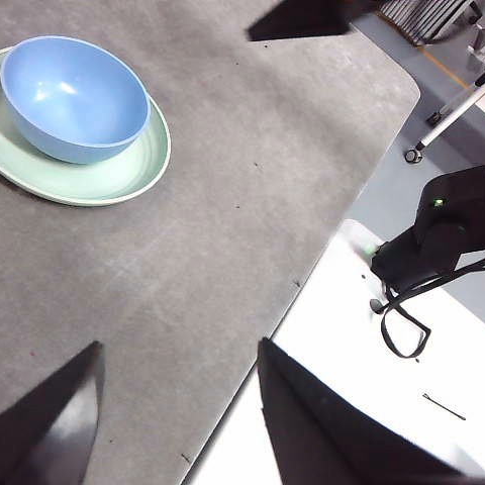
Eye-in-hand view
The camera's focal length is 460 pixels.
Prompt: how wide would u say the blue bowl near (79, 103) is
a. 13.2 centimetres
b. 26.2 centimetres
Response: a

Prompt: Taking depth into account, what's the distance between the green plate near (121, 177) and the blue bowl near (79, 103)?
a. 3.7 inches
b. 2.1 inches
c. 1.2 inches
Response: a

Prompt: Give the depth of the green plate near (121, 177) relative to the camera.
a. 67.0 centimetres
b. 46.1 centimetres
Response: b

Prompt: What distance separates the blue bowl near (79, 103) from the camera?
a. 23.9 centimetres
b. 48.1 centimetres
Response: b

